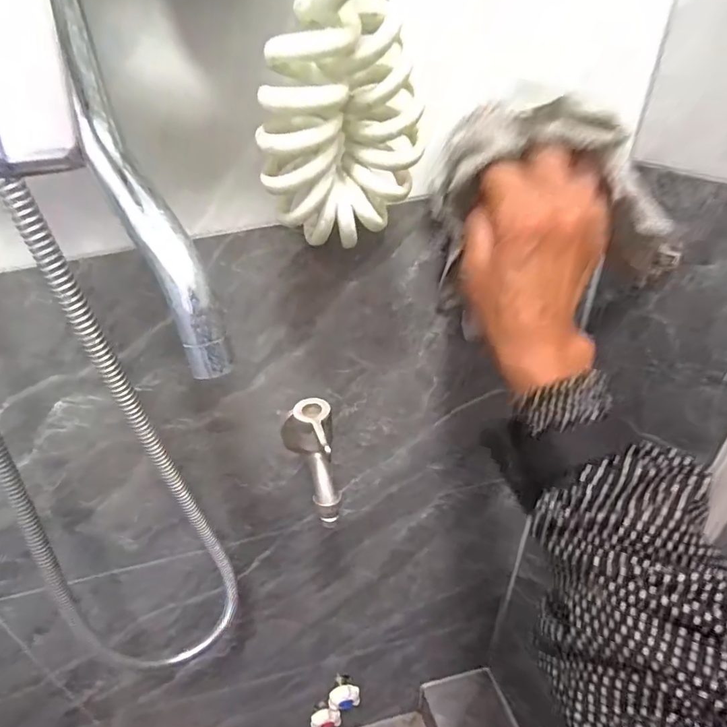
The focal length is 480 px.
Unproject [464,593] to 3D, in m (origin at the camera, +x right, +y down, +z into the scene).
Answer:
(0.133, 0.311, 0.617)

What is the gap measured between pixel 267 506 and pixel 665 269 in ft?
1.211

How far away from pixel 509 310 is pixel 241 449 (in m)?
0.244

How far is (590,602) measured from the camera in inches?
10.37

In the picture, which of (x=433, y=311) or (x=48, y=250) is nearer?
(x=48, y=250)

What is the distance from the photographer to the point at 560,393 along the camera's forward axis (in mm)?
293

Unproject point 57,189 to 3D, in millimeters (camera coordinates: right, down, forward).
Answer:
(-173, -95, 267)

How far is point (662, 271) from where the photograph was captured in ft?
1.228

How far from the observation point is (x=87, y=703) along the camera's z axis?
530 millimetres

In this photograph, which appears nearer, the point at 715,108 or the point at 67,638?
the point at 715,108

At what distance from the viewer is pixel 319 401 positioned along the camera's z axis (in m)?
0.366

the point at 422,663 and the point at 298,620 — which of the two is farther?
the point at 422,663

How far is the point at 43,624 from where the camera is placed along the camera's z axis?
1.467 ft

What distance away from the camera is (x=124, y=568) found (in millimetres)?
430

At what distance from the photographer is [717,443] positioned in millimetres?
348

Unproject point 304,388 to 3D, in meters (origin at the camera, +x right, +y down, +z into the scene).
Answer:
(-0.051, 0.024, 0.399)

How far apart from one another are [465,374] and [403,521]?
0.191m

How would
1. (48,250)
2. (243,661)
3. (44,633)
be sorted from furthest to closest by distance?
(243,661) > (44,633) > (48,250)

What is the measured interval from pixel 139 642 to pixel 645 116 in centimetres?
67.2

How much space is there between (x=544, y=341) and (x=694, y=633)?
170 millimetres

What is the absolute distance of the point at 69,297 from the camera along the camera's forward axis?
24.7 cm

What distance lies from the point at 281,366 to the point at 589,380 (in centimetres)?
21.5

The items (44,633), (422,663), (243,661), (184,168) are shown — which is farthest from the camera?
(422,663)
